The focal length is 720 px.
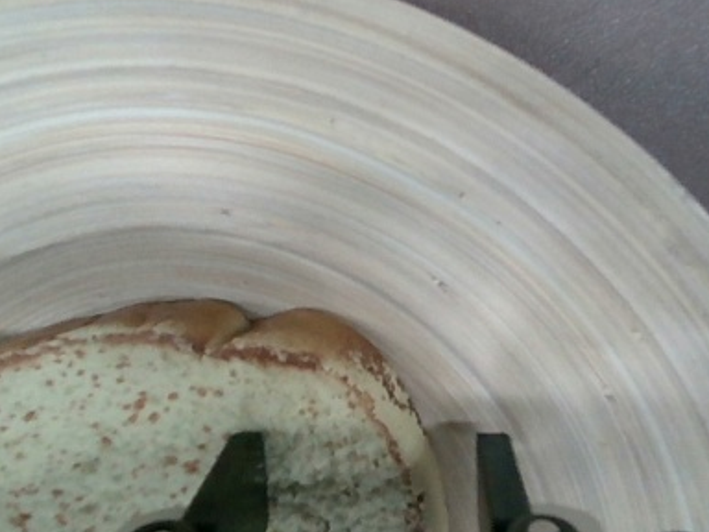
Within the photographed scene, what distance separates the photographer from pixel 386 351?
16.0 centimetres

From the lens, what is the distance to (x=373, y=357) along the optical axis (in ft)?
0.516

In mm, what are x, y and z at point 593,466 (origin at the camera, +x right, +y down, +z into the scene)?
(51, 43, 152)

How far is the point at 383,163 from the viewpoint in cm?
14.1

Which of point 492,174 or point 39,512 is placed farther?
point 39,512

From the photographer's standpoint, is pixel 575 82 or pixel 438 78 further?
pixel 575 82

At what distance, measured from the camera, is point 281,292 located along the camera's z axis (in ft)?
0.533

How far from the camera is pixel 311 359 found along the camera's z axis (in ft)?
0.498

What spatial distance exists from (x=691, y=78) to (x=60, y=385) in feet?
0.522

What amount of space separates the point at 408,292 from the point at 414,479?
0.040 metres

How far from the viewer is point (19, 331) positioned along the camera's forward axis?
0.582 feet

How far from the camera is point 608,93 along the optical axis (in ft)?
0.544

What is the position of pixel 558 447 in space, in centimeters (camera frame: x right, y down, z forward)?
(4.4, 3.9, 15.4)

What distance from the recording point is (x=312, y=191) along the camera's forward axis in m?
0.148

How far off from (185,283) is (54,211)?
1.27 inches

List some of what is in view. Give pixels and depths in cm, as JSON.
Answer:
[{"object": "plate", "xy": [285, 133], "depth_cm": 14.3}]

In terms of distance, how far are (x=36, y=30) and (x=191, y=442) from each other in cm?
8.9
